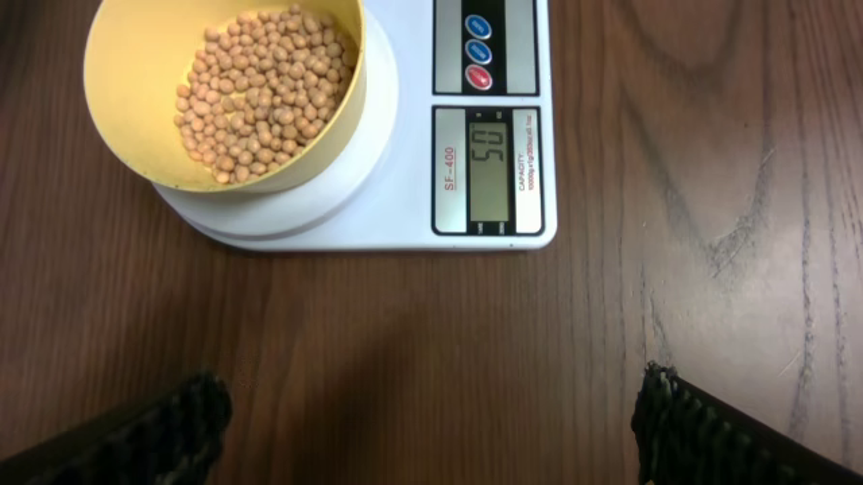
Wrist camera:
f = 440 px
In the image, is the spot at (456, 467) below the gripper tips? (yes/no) yes
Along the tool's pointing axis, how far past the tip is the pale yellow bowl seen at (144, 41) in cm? 14.4 centimeters
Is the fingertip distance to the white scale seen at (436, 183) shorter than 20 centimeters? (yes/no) yes
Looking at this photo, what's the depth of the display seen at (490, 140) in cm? 22.0 centimeters
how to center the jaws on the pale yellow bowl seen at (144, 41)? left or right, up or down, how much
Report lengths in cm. left: 13.0 centimeters and up: 6.8 centimeters
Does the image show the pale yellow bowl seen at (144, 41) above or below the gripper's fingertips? above
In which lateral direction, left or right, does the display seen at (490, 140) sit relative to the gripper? right
